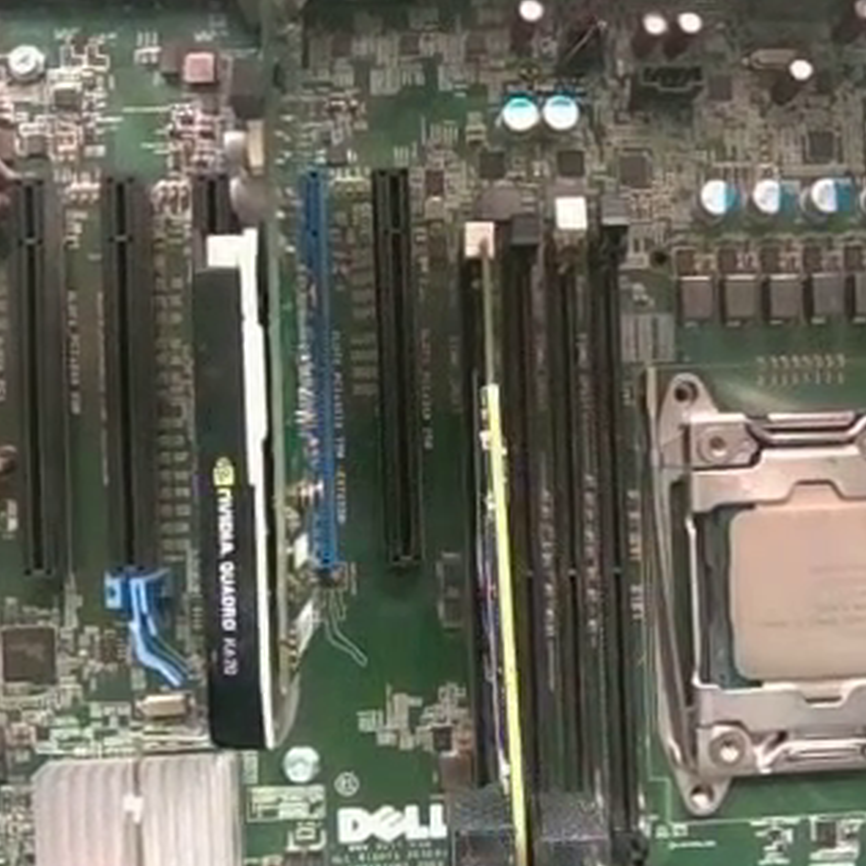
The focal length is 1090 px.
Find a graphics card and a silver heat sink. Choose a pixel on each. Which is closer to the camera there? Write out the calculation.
Graphics card: at (234, 464), depth ≈ 18.3 cm
Silver heat sink: at (141, 845), depth ≈ 23.8 cm
Depths: 18.3 < 23.8
Closer: graphics card
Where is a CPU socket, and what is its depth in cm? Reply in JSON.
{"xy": [823, 585], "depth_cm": 25.0}
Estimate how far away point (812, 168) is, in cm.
26.0
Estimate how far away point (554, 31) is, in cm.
25.7
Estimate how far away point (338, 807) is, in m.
0.251
